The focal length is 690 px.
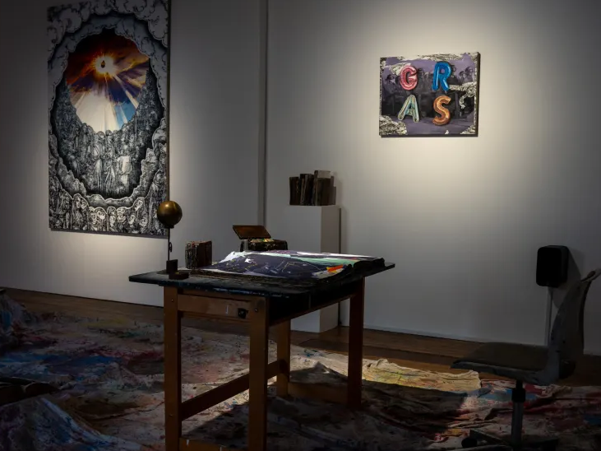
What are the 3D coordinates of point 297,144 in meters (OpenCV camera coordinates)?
(-0.03, -0.68, 5.86)

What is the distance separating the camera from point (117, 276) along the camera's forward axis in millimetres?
6832

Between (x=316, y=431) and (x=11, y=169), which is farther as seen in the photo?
(x=11, y=169)

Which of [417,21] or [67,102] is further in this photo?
[67,102]

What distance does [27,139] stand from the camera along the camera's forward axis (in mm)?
7325

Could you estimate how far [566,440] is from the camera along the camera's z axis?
3196 millimetres

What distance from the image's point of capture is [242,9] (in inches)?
237

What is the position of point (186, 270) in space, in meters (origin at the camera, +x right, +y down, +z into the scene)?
(-0.51, 0.20, 3.08)

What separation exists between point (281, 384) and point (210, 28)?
3.60 metres

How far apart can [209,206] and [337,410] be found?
308 cm

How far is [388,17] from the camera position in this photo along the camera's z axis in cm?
546

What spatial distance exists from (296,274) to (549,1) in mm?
3209

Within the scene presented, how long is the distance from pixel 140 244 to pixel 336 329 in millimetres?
2188

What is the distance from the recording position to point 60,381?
3991 millimetres

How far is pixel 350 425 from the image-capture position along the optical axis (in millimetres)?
3382

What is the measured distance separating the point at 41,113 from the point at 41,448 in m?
4.95

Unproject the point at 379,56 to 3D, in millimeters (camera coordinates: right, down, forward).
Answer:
(629, -1344, 5510)

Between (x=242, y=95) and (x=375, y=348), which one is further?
(x=242, y=95)

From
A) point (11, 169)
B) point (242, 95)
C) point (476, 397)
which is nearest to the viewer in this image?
point (476, 397)

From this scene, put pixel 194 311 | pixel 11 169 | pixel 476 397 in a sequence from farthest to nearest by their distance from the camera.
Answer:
pixel 11 169 → pixel 476 397 → pixel 194 311

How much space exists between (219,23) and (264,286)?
3989mm

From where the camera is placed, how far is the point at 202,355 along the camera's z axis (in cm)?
470

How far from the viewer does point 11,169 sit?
746 cm
